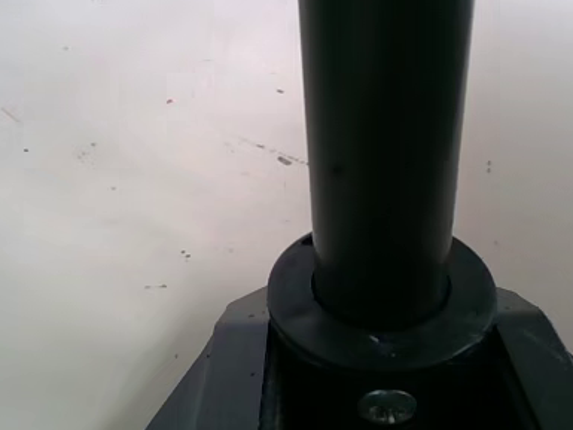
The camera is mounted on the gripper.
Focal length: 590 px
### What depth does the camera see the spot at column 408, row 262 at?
About 6.5 centimeters.

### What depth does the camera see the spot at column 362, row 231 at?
About 6.3 centimeters.

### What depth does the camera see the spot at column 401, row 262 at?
About 6.5 centimeters.

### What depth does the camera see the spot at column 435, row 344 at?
About 6.6 centimeters.

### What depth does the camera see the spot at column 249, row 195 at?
About 14.4 centimeters.

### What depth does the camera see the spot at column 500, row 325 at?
About 7.1 centimeters.

